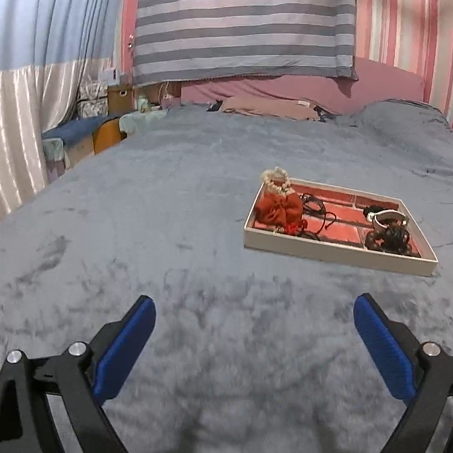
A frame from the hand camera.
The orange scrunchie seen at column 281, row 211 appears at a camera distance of 44.5 cm.
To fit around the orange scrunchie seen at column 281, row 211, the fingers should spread 8.4 cm.
